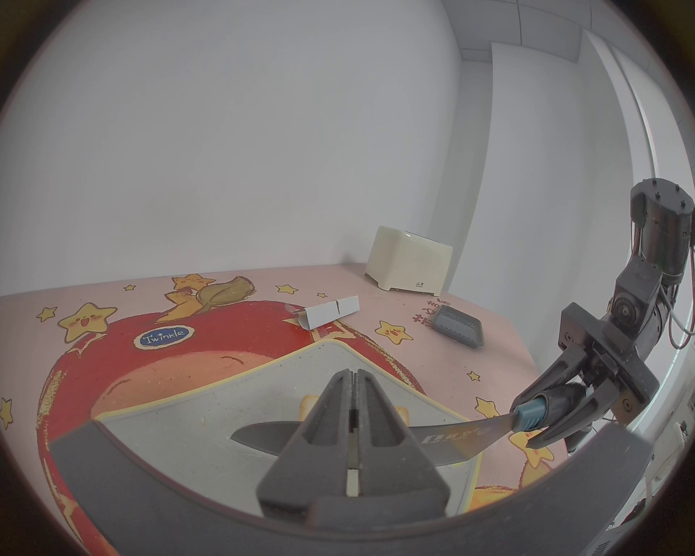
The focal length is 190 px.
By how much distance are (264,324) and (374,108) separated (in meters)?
0.70

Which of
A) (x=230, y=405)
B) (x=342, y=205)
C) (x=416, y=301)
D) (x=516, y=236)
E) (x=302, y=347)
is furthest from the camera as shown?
(x=516, y=236)

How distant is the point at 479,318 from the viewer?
0.45m

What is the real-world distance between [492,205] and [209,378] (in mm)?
1552

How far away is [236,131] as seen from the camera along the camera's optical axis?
253 millimetres

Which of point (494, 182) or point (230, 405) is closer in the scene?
point (230, 405)

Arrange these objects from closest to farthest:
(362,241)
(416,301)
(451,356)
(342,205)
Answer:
(451,356), (416,301), (342,205), (362,241)

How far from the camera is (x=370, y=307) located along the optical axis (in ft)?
1.17

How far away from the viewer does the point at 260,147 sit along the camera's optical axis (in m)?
0.30

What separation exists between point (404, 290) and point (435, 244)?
0.16m

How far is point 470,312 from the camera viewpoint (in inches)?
18.76

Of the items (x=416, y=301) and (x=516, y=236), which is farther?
(x=516, y=236)

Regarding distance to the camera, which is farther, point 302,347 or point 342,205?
point 342,205

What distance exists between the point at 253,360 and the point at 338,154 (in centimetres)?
51.7

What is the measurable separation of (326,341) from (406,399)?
11.1 cm

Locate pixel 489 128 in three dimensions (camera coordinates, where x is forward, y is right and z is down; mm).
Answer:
(917, 996, -1053)

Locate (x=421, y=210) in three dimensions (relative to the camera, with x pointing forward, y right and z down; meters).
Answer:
(1.116, 0.466, -0.424)

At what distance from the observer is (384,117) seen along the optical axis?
0.54 metres

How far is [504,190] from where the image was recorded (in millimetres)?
992

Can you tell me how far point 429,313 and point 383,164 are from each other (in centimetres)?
56.1

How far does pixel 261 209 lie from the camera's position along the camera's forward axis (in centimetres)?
35.5

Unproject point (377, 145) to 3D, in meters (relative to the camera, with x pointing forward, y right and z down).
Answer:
(0.568, 0.099, -0.455)

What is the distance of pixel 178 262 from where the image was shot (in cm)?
25.7
